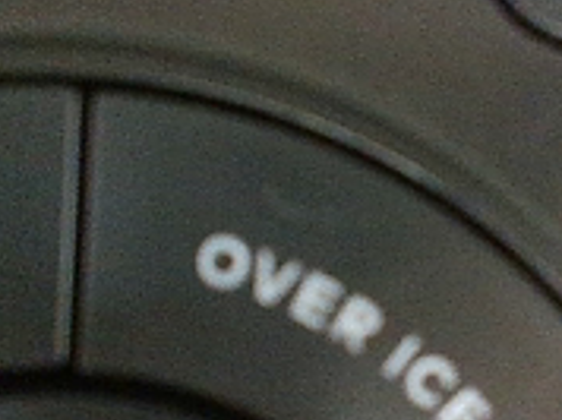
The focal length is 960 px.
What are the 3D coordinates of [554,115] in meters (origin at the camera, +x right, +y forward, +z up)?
(0.013, 0.046, 0.005)

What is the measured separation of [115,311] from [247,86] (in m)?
0.01

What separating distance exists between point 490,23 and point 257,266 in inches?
0.63

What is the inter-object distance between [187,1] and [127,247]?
0.01 metres

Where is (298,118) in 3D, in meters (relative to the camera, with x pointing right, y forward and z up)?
(0.001, 0.045, 0.004)

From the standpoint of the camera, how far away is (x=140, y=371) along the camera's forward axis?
45mm

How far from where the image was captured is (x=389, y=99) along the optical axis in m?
0.05

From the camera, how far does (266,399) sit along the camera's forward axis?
4.5 centimetres

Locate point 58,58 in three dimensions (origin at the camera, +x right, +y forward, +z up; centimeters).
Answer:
(-1.0, 4.5, 0.7)

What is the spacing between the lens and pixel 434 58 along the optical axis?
0.150 feet

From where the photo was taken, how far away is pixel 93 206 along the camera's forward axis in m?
0.04

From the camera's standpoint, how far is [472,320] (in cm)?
4.5

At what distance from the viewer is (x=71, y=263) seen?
1.76 inches

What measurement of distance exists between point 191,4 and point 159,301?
1.4 cm

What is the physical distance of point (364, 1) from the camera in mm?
46

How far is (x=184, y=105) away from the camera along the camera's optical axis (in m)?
0.04

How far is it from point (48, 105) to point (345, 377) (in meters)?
0.02
